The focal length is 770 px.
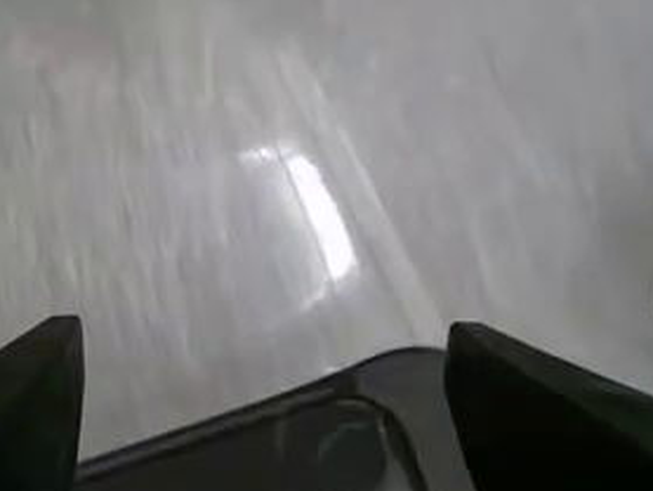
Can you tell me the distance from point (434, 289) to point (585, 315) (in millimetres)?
52

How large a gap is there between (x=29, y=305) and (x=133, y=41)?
10.5 cm

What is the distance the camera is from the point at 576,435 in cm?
8.1

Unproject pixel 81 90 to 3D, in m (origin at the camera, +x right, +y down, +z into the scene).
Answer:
(-0.091, -0.057, 0.271)

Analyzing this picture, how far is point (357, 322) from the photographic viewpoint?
26.9 centimetres

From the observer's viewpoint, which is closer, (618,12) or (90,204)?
(90,204)

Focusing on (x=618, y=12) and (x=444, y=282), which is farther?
(x=618, y=12)

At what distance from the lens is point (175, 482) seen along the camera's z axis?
0.248m

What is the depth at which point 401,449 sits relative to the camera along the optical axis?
0.258 meters

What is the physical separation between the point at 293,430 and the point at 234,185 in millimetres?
87

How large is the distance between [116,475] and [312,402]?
2.72 inches

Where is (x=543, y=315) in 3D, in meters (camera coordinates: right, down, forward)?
(0.072, 0.024, 0.278)

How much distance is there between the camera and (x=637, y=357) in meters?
0.280

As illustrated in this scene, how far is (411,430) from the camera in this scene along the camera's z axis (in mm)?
260

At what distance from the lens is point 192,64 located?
27.8cm

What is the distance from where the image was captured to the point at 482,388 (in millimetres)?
100

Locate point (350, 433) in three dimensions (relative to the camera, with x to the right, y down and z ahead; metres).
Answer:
(0.006, 0.061, 0.257)

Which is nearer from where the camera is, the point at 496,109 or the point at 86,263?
the point at 86,263

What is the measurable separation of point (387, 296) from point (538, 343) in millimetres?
53

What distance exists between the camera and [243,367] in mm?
261

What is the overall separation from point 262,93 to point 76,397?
199mm
